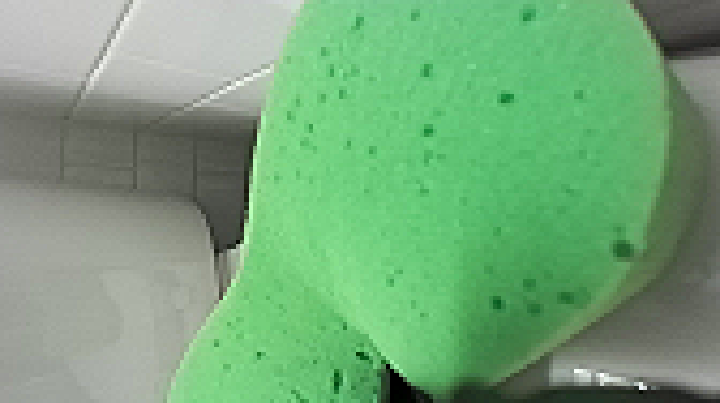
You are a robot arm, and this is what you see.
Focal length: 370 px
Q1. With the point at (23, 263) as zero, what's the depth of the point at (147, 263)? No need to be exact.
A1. With the point at (23, 263) set to zero depth, the point at (147, 263) sits at 6 cm.

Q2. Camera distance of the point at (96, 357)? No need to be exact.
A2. Measured from the camera, the point at (96, 357) is 33 cm away.

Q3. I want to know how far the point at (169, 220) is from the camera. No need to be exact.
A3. The distance from the camera to the point at (169, 220) is 39 cm.

